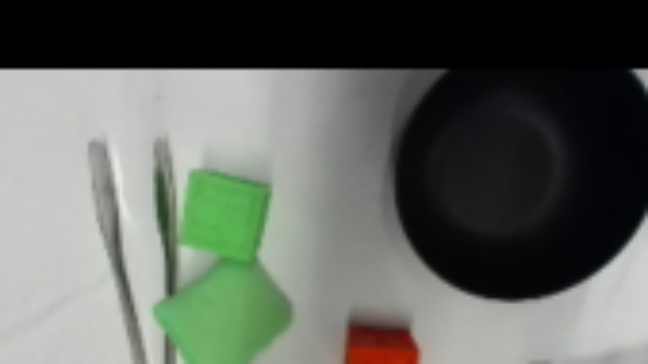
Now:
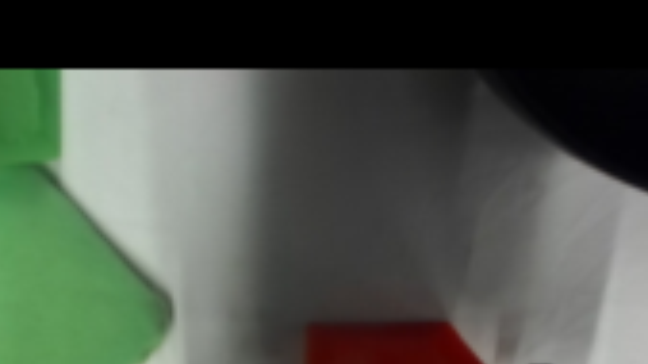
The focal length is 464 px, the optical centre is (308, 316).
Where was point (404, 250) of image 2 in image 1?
[390, 297]
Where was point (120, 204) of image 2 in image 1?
[278, 269]
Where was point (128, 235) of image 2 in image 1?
[279, 281]
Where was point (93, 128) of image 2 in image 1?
[274, 240]
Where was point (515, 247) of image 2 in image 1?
[436, 300]
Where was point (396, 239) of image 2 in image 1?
[387, 293]
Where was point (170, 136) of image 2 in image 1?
[303, 245]
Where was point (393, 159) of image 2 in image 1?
[388, 261]
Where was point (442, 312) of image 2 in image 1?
[405, 325]
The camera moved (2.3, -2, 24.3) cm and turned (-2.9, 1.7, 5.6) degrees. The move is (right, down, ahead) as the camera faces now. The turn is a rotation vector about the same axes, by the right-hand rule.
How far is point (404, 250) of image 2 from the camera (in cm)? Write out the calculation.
Match in image 1: (390, 297)
Lens distortion: small
With the camera's turn undone = (390, 297) rotated by (2.9, -1.7, -5.6) degrees = (373, 266)
Parallax in x = 373 − 404 = -31 px
Pixels from centre = 373 − 308 = 65 px
Depth = (focal length × move right − pixels from centre × move ahead) / parallax = (464 × 2.3 − 65 × 24.3) / (-31) = (1067.2 − 1579.5) / (-31) = -512.3 / (-31) = 16.5 cm
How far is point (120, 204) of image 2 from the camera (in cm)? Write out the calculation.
Match in image 1: (278, 269)
Lens distortion: small
With the camera's turn undone = (278, 269) rotated by (2.9, -1.7, -5.6) degrees = (258, 249)
Parallax in x = 258 − 120 = 138 px
Pixels from centre = 258 − 308 = -50 px
Depth = (focal length × move right − pixels from centre × move ahead) / parallax = (464 × 2.3 − (-50) × 24.3) / 138 = (1067.2 − (-1215)) / 138 = 2282.2 / 138 = 16.5 cm
